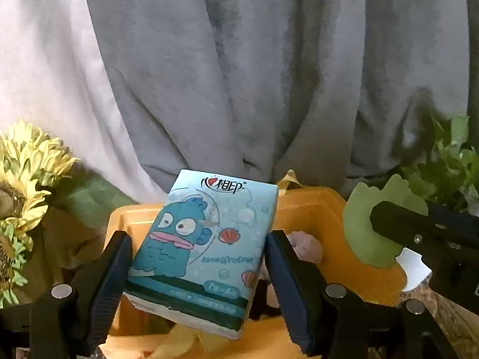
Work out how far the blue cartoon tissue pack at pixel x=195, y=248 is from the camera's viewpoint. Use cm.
11.1 cm
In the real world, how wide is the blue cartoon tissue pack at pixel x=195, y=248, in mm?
49 mm
